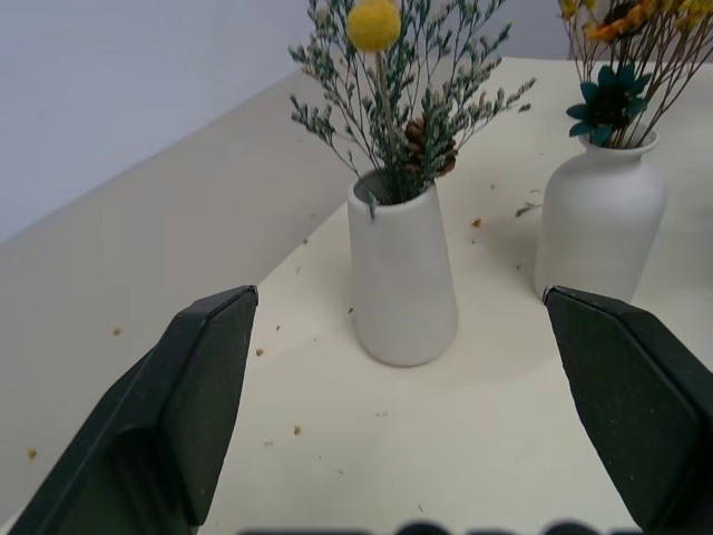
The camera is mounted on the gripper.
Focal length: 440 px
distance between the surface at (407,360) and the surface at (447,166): 5.8 in
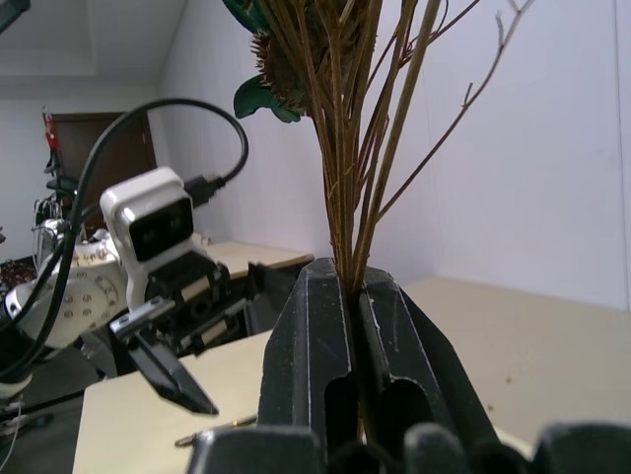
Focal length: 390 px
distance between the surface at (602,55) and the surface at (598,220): 9.7 in
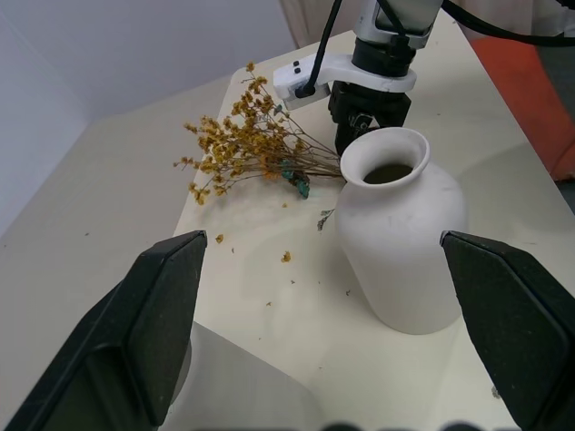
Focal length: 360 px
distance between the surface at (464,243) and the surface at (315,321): 8.5 in
